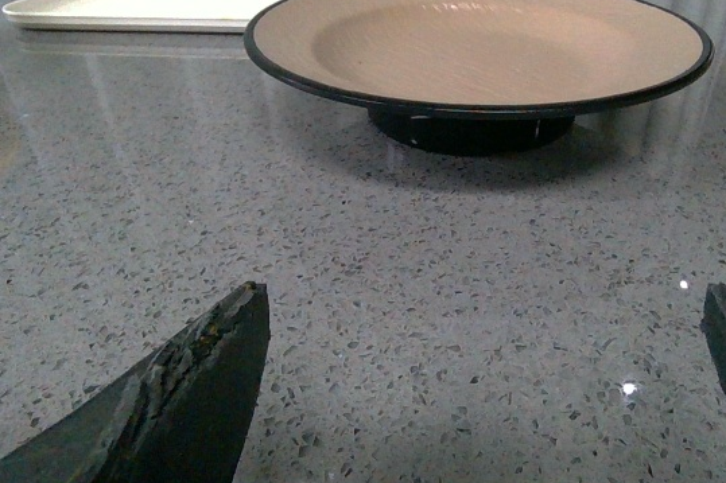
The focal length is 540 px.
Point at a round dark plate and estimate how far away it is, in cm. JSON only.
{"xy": [478, 38], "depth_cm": 33.3}
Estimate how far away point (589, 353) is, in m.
0.15
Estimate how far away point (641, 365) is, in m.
0.15
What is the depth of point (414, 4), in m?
0.34
